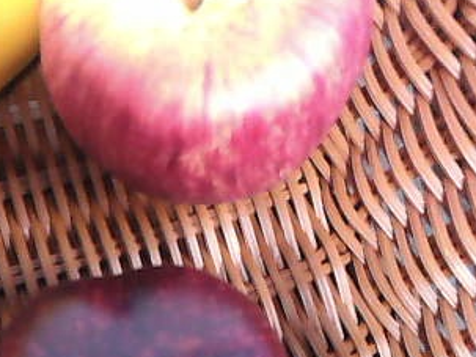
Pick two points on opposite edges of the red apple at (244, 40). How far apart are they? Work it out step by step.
Actual size ≈ 6.3 cm
Endpoints: (41, 40), (369, 40)
Size in the image = 369 - 41 = 328 px
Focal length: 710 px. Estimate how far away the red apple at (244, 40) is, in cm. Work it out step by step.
Distance = focal length · actual size / size in the image = 710 · 6.3 / 328 = 13.6 cm
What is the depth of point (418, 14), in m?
0.158
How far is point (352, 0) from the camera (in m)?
0.131
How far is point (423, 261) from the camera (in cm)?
16.5
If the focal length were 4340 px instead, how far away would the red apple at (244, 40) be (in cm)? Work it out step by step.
Distance = focal length · actual size / size in the image = 4340 · 6.3 / 328 = 83.4 cm
